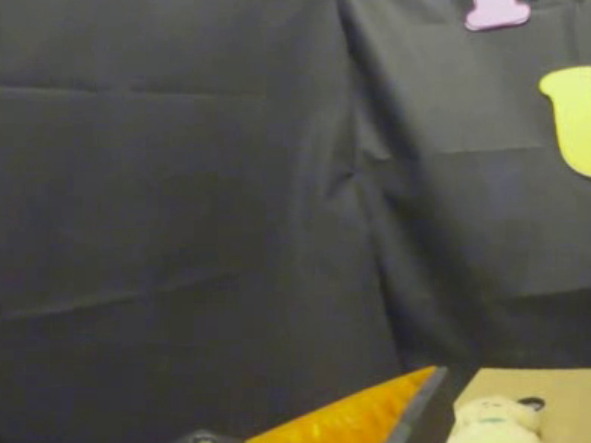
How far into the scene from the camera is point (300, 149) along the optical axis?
1.172 metres

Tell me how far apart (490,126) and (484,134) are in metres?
0.026

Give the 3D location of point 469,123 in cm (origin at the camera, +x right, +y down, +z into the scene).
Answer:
(42.8, -27.4, 110.6)

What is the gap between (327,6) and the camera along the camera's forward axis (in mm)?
1242

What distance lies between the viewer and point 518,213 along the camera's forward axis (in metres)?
1.068

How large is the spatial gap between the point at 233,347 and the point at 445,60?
951mm

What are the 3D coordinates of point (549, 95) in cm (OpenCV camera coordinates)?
(60.4, -34.5, 99.8)

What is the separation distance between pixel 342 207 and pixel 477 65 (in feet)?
1.792

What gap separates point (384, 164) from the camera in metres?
1.251

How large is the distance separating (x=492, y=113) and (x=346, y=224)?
1.617ft

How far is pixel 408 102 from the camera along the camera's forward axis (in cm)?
118.1

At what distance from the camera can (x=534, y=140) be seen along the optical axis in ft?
3.355

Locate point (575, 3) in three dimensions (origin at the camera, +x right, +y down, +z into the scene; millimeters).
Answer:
(683, -643, 958)

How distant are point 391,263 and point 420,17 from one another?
0.773 m

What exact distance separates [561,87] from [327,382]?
3.331ft

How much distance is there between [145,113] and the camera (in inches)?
36.86

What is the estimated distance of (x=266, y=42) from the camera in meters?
1.119

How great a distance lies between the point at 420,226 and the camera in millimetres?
1229
